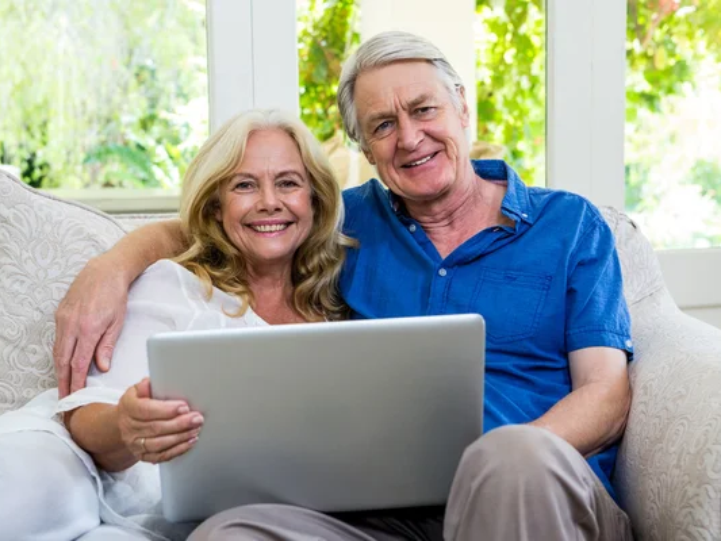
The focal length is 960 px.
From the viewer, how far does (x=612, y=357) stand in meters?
1.63

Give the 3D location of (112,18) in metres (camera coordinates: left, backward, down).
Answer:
(0.64, -2.47, -0.65)

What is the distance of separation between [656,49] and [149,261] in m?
1.82

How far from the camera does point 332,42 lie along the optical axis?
2.61m

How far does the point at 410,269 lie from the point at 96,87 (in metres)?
1.15

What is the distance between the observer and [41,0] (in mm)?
2411

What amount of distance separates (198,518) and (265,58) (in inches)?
60.7

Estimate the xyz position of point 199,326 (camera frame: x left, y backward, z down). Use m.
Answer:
(0.27, -1.60, 0.09)

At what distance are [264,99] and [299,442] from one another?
152 cm

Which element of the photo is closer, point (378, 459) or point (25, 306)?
point (378, 459)

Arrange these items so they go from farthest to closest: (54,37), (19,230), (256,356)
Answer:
(54,37) > (19,230) > (256,356)

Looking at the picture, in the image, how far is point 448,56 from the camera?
2.71 meters

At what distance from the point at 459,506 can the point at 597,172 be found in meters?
1.81

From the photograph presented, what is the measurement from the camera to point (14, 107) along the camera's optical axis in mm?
2414

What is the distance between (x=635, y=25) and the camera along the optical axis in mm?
2843

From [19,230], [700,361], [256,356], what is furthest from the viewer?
[19,230]

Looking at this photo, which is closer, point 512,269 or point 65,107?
point 512,269

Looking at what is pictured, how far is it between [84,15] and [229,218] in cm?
101

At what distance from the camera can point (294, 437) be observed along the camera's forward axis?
1207 mm

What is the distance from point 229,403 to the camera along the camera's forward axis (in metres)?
1.17

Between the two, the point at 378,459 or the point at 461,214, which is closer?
the point at 378,459

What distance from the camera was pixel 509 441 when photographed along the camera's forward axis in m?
1.16

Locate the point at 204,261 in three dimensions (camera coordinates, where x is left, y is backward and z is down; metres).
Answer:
(0.29, -1.77, -0.02)
